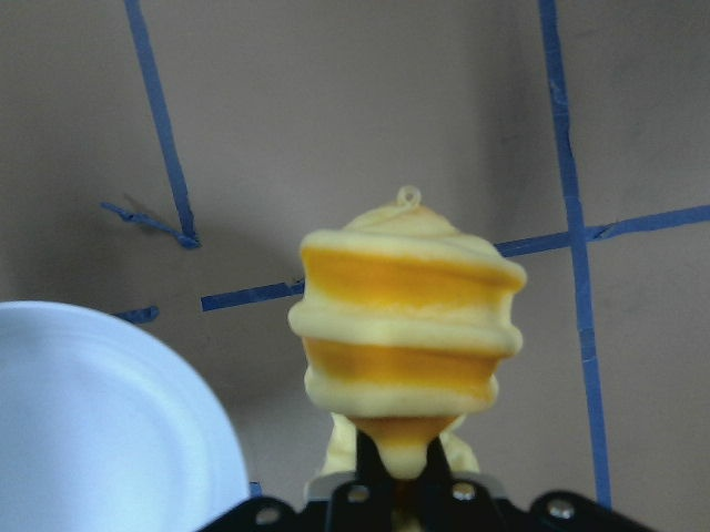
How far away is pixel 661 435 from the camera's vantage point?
1.164 feet

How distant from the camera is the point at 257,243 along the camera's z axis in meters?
0.338

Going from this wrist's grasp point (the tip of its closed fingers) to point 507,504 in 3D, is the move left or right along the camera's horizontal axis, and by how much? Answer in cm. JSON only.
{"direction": "right", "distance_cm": 2.2}

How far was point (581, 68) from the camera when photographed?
12.16 inches

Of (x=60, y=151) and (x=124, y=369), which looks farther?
(x=60, y=151)

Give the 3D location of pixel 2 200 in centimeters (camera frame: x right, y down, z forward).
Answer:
(-23.5, -4.4, 34.0)

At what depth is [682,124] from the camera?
0.313m

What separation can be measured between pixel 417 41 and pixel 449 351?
0.247 metres

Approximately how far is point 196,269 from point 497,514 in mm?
277

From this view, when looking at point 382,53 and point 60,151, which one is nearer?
point 382,53

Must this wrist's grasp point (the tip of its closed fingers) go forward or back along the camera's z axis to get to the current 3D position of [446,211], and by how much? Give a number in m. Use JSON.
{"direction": "forward", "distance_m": 0.170}

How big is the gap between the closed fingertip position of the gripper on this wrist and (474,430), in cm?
21.9

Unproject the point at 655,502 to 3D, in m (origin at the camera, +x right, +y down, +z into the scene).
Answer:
(0.212, 0.169, 0.366)

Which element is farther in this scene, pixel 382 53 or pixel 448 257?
pixel 382 53

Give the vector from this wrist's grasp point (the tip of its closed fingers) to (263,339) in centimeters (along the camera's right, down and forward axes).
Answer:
(-7.6, -0.7, 19.1)

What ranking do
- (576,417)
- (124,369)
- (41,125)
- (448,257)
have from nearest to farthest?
(448,257)
(124,369)
(41,125)
(576,417)

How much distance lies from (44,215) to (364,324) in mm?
309

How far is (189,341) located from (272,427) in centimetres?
8.4

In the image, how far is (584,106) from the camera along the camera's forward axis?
31.3 centimetres

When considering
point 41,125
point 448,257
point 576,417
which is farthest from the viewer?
point 576,417

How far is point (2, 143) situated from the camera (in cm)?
33.3

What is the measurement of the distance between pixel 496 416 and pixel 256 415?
6.57 inches

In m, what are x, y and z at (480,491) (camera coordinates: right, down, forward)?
(0.027, 0.050, 0.114)

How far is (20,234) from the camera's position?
0.344 metres

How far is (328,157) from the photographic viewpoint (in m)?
0.326

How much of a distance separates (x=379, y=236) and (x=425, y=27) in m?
0.234

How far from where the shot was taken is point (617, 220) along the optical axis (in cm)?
32.6
